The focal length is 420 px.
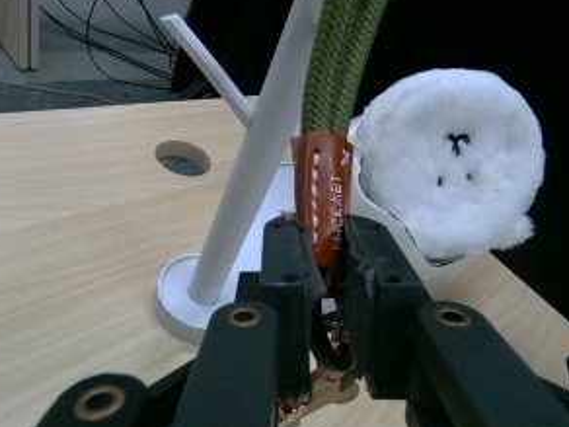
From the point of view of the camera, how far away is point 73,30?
167.9 cm

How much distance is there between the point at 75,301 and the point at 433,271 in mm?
225

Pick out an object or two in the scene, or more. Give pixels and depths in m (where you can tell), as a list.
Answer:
- brown charm (314, 396)
- white plush (449, 160): 0.287 m

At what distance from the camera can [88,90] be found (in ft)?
4.74

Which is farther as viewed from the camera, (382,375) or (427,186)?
(427,186)

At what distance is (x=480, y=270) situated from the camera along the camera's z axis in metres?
0.42

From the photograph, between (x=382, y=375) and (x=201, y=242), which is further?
(x=201, y=242)

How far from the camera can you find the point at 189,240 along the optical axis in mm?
304

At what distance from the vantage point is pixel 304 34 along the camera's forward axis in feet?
0.51

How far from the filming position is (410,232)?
0.887 feet

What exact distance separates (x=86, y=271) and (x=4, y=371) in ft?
0.23

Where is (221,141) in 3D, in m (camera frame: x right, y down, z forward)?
(-0.061, -0.070, 0.412)

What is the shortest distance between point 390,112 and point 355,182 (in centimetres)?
4.8

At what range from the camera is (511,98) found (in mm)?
289

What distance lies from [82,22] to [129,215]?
1779 mm

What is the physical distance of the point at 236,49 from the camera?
123.0cm

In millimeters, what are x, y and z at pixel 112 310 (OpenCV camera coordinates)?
(-99, 56, 242)

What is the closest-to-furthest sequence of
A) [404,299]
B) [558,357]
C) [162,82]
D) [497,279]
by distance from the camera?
[404,299] < [558,357] < [497,279] < [162,82]
